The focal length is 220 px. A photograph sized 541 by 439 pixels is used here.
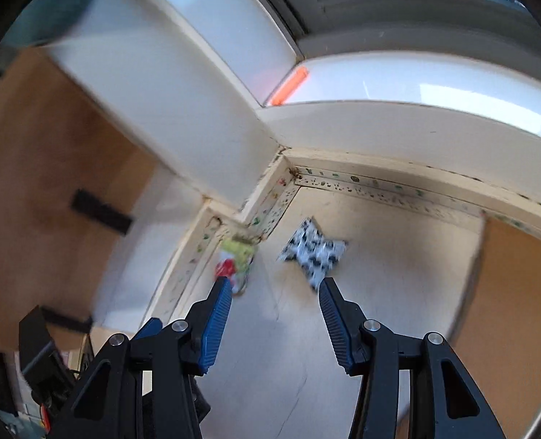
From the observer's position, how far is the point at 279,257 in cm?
28.4

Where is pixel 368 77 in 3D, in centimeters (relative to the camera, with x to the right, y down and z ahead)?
(9.1, -13.4, 16.7)

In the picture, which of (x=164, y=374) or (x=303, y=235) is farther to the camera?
(x=303, y=235)

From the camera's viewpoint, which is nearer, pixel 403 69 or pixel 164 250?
pixel 403 69

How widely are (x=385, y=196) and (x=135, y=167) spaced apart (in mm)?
293

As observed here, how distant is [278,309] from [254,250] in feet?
0.29

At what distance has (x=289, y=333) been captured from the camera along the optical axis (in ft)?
0.77

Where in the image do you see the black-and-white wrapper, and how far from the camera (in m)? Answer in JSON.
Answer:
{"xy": [314, 256], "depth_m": 0.236}

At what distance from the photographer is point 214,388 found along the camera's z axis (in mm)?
250

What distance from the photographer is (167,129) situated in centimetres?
18.7

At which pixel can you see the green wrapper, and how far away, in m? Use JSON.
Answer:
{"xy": [236, 263], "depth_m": 0.284}

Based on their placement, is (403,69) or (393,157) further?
(393,157)

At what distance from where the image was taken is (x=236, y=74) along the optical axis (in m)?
0.21

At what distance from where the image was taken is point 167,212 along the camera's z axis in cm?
30.9

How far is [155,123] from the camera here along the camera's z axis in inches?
6.92

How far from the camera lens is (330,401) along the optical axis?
0.17m

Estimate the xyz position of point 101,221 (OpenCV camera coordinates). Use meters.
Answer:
(-0.185, 0.000, 0.198)

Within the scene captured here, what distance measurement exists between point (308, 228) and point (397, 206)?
107 millimetres

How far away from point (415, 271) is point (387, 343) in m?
0.16
